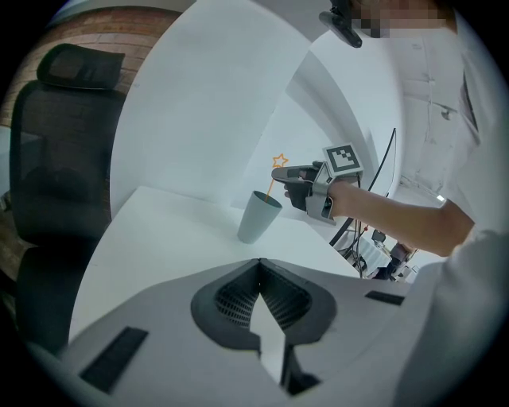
**Before I do anything, I need to know how wide the cup is. (Unit: centimeters)**
approx. 6.7cm

**What's the overall length of the cup (centimeters)?**
approx. 13.8cm

**Calculate the distance from the white tabletop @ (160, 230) to the cup @ (258, 219). (Unit: centimeters)**
approx. 20.7cm

